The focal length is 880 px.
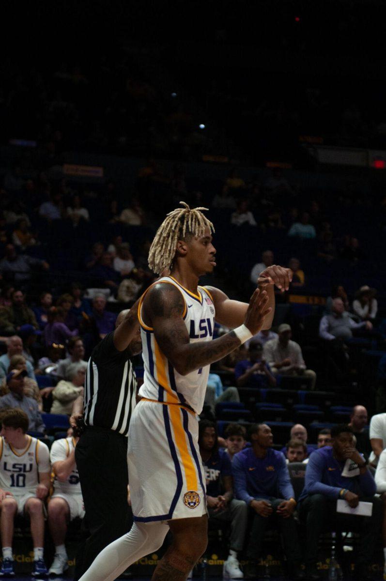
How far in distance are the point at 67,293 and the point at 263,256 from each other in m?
3.82

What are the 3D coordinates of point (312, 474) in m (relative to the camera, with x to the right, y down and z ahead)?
(1.19, 1.84, 8.77)

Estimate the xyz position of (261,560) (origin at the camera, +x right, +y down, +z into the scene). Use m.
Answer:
(0.68, 2.68, 8.67)

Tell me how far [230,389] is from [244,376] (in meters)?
0.78

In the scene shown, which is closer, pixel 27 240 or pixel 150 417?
pixel 150 417

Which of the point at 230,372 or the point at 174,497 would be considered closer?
the point at 174,497

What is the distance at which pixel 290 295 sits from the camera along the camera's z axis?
1543 cm

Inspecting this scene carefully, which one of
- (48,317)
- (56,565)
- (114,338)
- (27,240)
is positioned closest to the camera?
(114,338)

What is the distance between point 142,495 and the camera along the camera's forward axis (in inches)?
174

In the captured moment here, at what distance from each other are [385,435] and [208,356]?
19.2 ft

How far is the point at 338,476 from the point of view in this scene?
8844 mm

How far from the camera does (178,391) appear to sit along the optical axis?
4.47 m

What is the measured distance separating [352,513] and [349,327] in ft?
20.7

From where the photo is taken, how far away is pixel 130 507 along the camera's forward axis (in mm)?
8344

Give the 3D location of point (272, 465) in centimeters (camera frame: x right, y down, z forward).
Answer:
(80, 176, 884)

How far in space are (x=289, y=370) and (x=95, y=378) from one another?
7639 millimetres

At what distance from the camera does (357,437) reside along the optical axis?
10.4 meters

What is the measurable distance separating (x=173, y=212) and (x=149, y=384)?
99 centimetres

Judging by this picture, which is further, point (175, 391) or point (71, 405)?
point (71, 405)

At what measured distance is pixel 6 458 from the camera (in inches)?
323

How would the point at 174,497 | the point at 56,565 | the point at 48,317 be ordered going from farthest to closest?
1. the point at 48,317
2. the point at 56,565
3. the point at 174,497

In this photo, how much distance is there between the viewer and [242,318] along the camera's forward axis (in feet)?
16.2

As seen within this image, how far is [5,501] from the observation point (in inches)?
311
